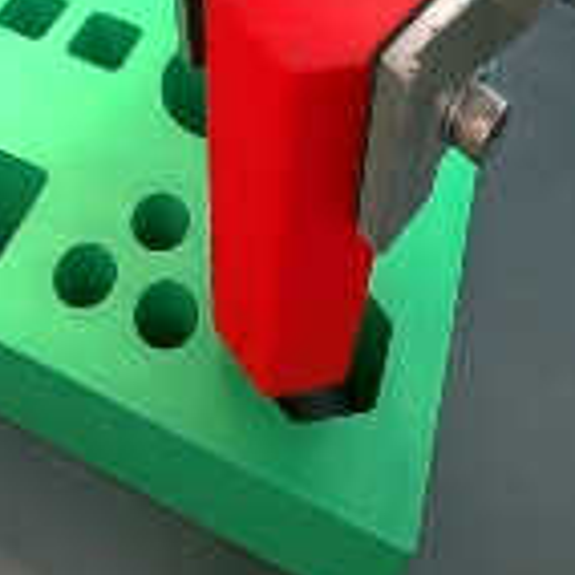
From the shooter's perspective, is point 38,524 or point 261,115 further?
point 38,524

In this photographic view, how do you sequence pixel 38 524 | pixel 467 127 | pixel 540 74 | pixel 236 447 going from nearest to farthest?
pixel 467 127 < pixel 236 447 < pixel 38 524 < pixel 540 74

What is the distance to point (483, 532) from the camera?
0.804 feet

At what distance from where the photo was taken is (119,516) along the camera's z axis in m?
0.233

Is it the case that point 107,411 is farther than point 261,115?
Yes

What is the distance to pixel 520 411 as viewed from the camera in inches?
10.67

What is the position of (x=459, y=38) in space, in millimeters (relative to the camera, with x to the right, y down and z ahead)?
(29, -31, 105)

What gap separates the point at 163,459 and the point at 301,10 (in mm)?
131

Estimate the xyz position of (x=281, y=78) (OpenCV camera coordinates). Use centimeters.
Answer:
(-0.1, -2.9, 11.6)

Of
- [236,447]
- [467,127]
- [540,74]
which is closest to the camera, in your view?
[467,127]

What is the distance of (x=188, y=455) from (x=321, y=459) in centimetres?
4.3

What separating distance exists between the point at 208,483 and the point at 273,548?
0.102 feet

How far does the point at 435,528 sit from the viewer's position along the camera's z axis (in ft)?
0.801

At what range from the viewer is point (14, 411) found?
0.235 meters

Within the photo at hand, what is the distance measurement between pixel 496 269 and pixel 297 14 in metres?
0.212

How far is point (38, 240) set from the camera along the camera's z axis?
224 mm

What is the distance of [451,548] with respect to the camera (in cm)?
24.1

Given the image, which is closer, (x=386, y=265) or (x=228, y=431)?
(x=228, y=431)

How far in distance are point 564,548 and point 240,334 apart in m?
0.151

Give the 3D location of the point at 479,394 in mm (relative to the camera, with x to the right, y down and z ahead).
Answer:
(81, 34, 272)

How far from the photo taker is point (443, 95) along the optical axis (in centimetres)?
11.2

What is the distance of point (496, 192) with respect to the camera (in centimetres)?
32.8

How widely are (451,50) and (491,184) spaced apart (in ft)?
0.776
